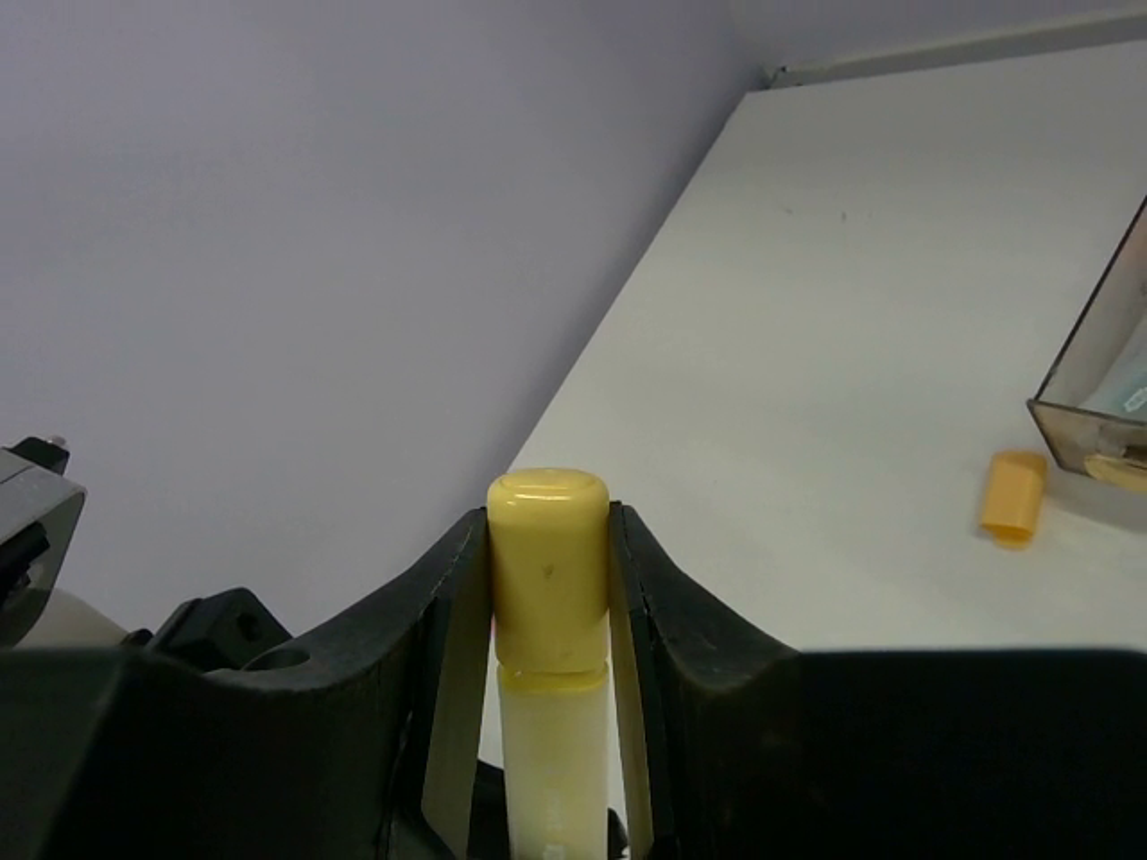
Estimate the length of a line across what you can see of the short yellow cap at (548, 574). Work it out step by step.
True size ≈ 4.2 cm
Edges: (548, 470), (548, 672)
Size in the image = 672 − 470 = 202 px
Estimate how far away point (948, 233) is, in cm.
44.0
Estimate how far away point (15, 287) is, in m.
0.42
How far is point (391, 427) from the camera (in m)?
0.58
